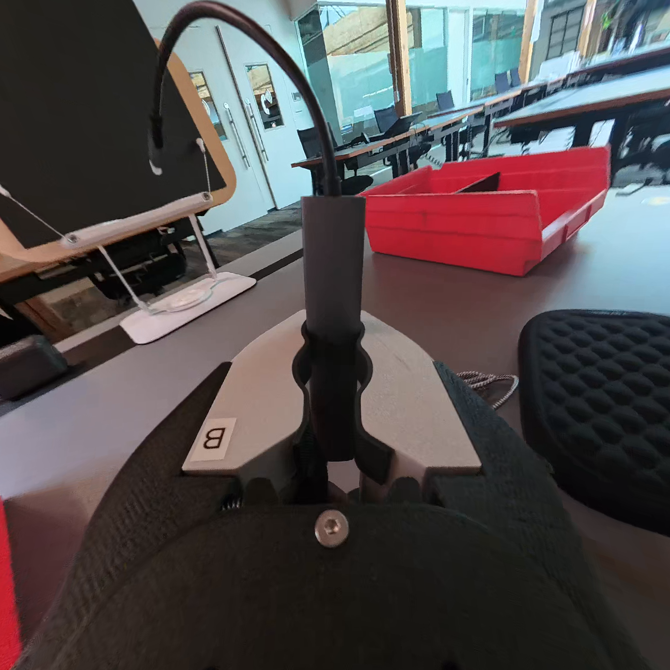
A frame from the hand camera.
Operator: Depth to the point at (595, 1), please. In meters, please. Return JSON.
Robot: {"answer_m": 4.49}
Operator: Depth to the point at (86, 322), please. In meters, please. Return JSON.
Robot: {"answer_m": 2.64}
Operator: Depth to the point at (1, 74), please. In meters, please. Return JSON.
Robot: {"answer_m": 0.33}
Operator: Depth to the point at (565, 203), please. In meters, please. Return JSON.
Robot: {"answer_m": 0.43}
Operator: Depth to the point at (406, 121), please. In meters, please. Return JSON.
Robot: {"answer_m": 2.49}
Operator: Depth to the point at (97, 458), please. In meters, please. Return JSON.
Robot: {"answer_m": 0.26}
